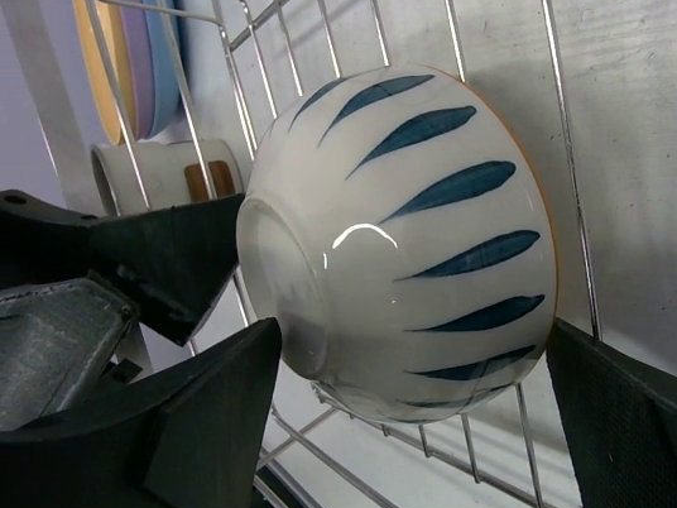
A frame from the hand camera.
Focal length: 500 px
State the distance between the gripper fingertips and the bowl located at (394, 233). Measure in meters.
0.048 m from the fingertips.
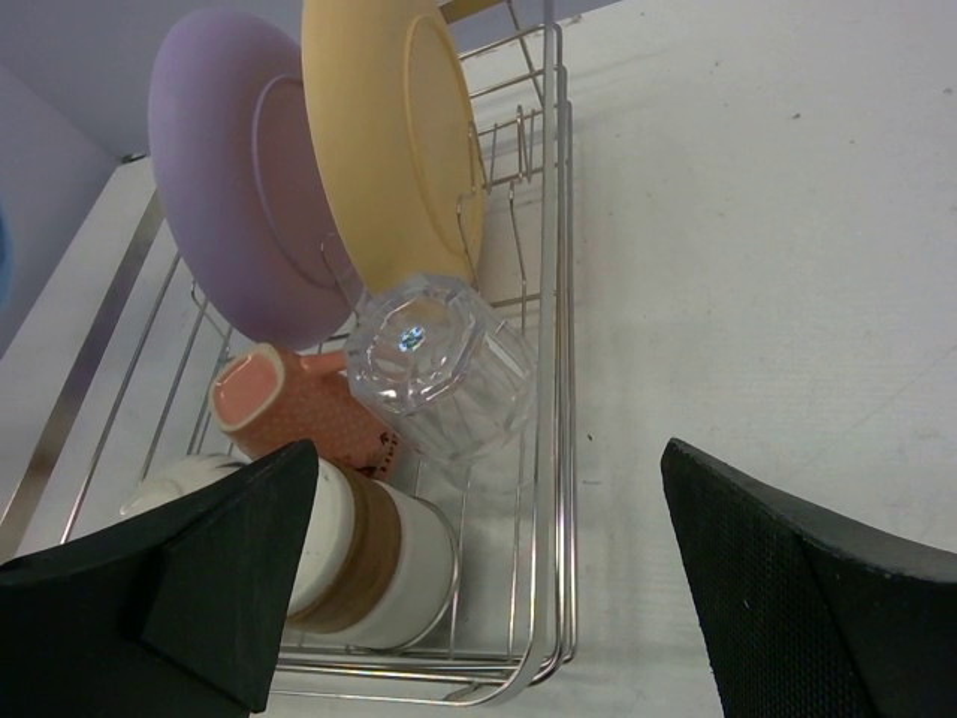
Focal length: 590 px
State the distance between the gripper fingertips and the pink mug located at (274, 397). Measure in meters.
0.152 m from the fingertips.
